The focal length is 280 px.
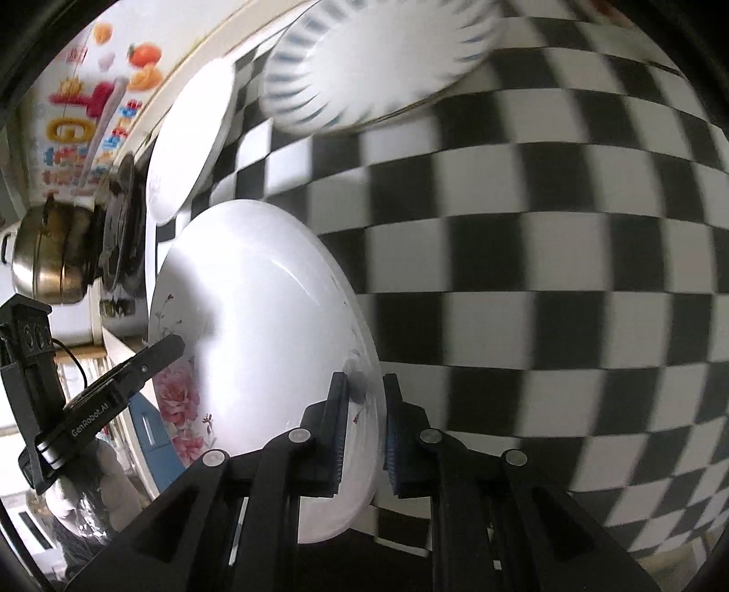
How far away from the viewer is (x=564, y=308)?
0.403 ft

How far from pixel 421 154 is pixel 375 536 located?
30.3 centimetres

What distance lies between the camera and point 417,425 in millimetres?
83

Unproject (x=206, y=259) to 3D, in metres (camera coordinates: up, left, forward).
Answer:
(0.033, 0.104, 0.165)

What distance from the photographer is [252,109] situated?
0.221 metres

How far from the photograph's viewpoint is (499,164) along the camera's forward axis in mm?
132

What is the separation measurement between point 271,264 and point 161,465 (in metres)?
1.190

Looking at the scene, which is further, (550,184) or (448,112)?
(448,112)

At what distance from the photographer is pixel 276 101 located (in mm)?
201

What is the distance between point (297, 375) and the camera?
15.3 cm

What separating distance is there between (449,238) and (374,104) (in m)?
0.115

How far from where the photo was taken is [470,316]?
0.149m

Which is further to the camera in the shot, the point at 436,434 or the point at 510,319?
the point at 510,319

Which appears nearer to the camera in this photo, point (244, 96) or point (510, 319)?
point (510, 319)

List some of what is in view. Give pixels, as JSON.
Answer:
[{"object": "steel pot", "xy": [50, 255]}]

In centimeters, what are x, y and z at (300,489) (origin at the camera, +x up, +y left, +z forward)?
(-4.8, 1.6, 6.2)

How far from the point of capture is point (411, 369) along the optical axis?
168mm

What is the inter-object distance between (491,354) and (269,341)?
0.130m
